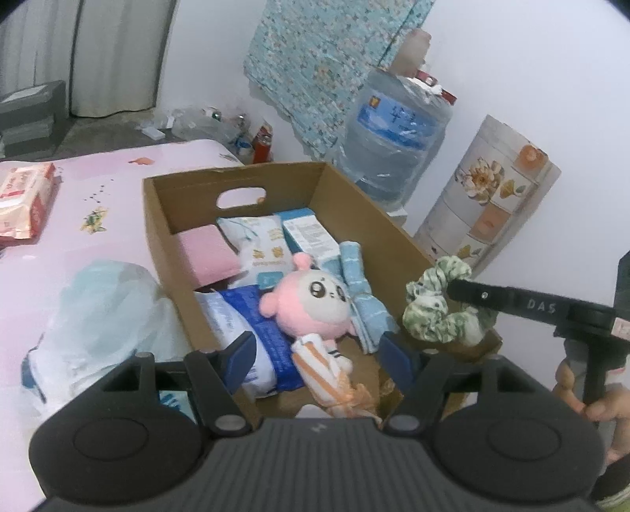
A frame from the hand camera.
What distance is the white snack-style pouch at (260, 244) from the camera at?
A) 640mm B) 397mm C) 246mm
B)
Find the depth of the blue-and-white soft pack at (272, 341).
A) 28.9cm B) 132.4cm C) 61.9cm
A)
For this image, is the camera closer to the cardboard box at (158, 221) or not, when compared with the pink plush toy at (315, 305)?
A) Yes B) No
A)
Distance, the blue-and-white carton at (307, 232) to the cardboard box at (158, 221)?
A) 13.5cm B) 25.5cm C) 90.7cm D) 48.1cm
B)
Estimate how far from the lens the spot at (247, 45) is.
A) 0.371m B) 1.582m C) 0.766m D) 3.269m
B)
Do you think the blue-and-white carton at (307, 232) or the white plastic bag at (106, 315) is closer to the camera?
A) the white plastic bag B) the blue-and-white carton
A)
